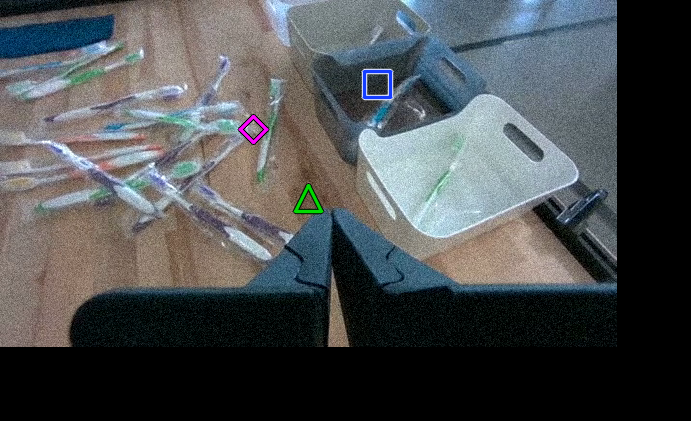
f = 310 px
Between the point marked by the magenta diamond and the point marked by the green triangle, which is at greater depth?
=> the point marked by the magenta diamond
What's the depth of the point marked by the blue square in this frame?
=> approximately 48.9 centimetres
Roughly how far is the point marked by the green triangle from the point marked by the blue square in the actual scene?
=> approximately 22.9 centimetres
